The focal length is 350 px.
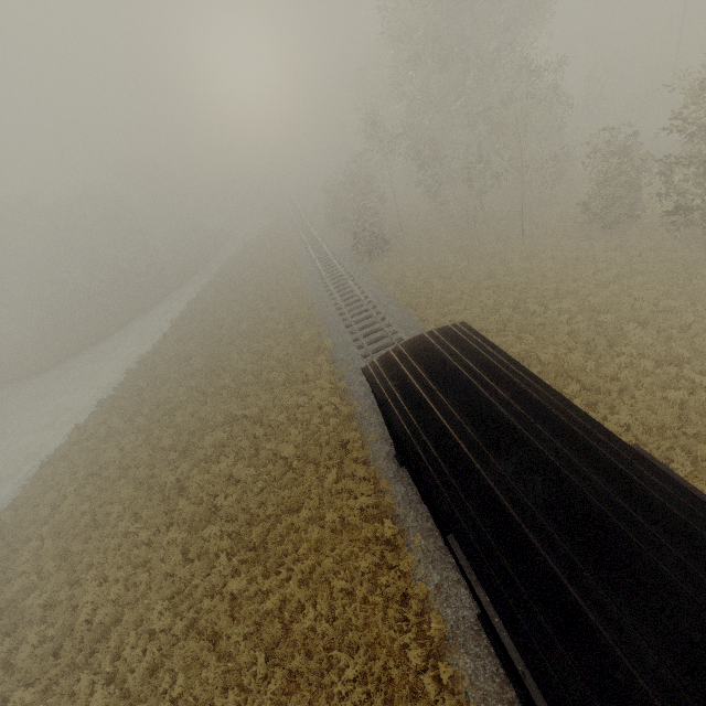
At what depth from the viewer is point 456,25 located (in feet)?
76.7

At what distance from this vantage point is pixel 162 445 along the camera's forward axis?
19.6 metres

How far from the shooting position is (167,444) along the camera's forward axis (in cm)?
1958

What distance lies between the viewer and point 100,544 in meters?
15.5

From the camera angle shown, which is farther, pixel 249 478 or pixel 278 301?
pixel 278 301

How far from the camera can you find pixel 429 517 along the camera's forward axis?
1141 cm

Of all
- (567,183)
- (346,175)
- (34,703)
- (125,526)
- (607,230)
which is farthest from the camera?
(346,175)

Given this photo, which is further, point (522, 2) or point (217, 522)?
point (522, 2)

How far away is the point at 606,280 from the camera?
18594mm

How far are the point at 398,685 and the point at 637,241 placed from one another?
2392cm

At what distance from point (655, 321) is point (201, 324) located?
32684 mm

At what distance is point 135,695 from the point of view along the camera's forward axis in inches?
411

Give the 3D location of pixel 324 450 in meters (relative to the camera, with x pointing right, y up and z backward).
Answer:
(-1.22, -4.23, -15.30)

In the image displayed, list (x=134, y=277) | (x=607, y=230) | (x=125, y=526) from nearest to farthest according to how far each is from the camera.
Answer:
(x=125, y=526), (x=607, y=230), (x=134, y=277)

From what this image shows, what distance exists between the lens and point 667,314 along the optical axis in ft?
50.1

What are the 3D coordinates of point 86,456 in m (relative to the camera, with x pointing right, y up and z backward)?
(-16.44, -6.36, -21.78)

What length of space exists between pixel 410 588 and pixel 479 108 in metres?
28.4

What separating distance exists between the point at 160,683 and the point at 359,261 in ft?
96.3

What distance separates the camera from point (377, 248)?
112 ft

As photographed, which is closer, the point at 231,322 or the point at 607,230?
the point at 607,230
